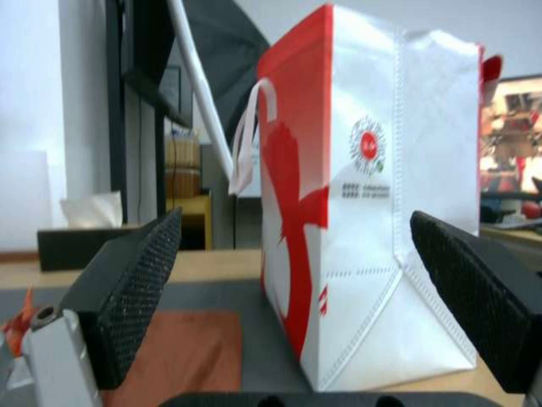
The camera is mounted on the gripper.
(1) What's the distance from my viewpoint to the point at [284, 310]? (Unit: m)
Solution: I'd estimate 0.346 m.
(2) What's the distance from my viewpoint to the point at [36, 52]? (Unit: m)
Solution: I'd estimate 0.782 m.
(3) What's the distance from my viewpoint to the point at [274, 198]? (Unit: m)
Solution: I'd estimate 0.367 m.
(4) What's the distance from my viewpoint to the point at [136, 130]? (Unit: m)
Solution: I'd estimate 1.103 m.
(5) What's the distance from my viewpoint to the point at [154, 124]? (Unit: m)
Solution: I'd estimate 1.342 m.
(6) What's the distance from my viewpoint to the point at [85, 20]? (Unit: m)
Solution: I'd estimate 0.907 m.
